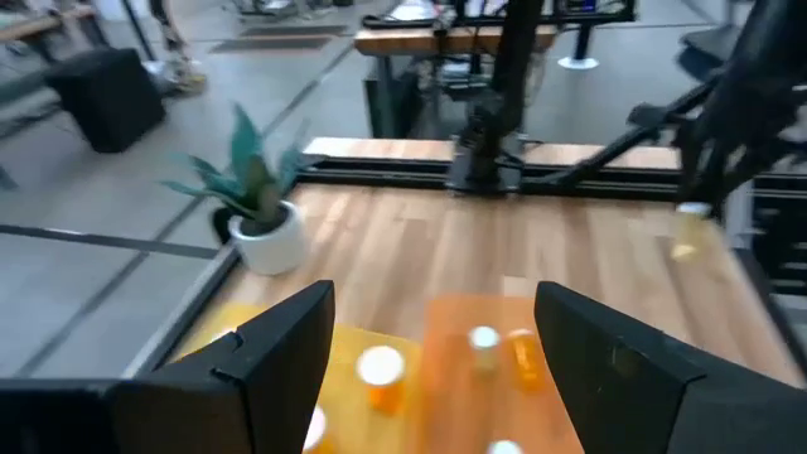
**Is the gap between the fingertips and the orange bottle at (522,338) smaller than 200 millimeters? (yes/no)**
no

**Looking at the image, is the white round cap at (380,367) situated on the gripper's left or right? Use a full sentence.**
The lateral correction needed for the white round cap at (380,367) is to the left.

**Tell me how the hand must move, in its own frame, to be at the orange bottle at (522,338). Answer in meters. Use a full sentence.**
The TCP reaches the orange bottle at (522,338) after a tool-frame translation of 0.129 meters right, 0.235 meters down and 0.322 meters forward.

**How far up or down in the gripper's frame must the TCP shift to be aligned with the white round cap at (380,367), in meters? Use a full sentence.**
The TCP, moving up or down in gripper coordinates to center on the white round cap at (380,367), needs to go 0.220 meters down.

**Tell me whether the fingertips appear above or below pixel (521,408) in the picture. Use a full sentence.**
The fingertips appear above pixel (521,408) in the picture.

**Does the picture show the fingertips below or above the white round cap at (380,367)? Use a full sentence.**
The fingertips appear above the white round cap at (380,367) in the picture.

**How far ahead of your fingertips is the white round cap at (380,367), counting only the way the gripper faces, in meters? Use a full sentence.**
The fingertips would come level with the white round cap at (380,367) after a forward move of 0.248 meters.

